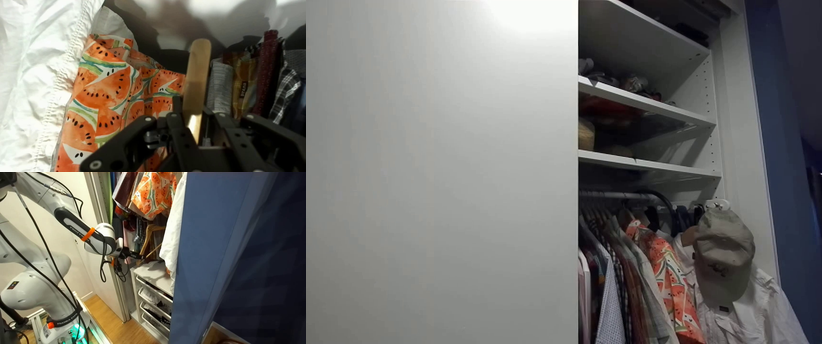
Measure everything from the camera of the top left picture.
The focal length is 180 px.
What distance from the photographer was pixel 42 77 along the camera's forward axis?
0.27 metres

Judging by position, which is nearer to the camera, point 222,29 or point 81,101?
point 81,101

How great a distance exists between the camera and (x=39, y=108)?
10.66 inches

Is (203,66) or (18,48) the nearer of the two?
(203,66)

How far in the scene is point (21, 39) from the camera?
292 mm

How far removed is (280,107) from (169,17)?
267 millimetres

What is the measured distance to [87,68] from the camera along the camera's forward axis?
27.9 cm

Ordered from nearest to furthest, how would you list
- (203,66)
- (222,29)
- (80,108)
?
(203,66) < (80,108) < (222,29)

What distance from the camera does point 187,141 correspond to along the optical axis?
0.291 feet

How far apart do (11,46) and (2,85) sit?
6.5cm

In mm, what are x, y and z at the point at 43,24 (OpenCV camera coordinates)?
(-171, -97, 271)

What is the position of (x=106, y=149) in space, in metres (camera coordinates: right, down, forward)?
(-0.025, 0.032, 0.090)

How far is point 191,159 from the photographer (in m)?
0.08

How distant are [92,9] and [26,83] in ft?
0.52

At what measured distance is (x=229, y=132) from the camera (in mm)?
97

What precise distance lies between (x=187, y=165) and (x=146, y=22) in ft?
1.31

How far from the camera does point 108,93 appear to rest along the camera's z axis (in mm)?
281

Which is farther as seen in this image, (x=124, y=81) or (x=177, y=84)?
(x=177, y=84)

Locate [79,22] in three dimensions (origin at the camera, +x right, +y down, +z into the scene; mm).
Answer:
(-121, -104, 283)

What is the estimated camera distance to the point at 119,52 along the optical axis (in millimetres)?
326

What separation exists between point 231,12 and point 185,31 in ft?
0.41

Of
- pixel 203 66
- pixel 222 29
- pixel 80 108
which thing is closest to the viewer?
pixel 203 66

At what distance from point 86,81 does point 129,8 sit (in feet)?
0.67
